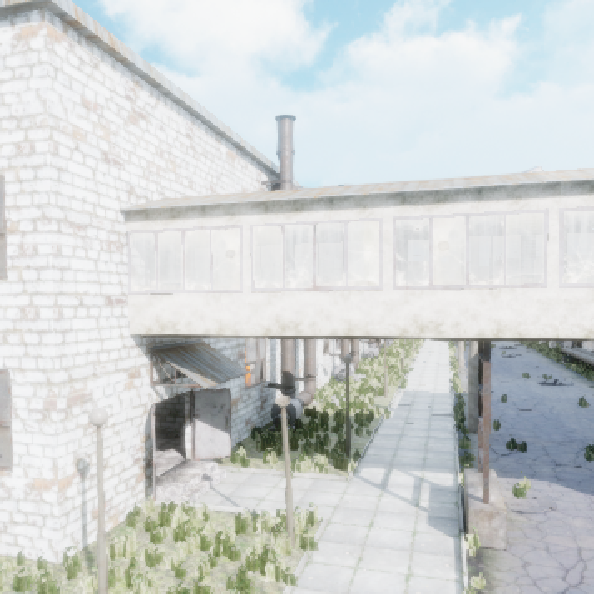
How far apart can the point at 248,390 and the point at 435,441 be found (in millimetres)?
7422

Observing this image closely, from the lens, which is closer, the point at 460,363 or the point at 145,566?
the point at 145,566

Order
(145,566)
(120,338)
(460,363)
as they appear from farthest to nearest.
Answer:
(460,363), (120,338), (145,566)

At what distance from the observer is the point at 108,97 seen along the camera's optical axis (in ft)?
41.1

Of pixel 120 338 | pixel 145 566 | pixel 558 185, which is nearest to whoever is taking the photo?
pixel 145 566

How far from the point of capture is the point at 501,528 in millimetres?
10995

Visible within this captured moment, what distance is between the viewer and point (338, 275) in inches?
1523

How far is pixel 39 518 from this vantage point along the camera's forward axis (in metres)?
10.6

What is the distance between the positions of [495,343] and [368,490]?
56.1 m

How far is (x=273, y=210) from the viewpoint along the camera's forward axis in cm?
1207

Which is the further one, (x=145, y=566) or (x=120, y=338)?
(x=120, y=338)

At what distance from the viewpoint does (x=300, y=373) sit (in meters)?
28.3

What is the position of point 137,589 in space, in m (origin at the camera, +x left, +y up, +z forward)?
(2.72, -4.99, 8.76)

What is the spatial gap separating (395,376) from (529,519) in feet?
74.8

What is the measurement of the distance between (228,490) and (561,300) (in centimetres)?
985

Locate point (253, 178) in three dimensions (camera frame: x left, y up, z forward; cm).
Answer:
(176, 471, 2182)

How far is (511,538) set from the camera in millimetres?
11561

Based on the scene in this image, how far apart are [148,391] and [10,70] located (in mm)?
7843

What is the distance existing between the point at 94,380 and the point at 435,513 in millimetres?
8774

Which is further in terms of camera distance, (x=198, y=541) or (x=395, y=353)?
(x=395, y=353)

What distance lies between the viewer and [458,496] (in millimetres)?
13713

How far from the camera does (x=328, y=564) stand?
10395mm

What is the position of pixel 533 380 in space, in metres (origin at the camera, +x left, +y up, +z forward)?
(-15.55, -5.57, 34.99)
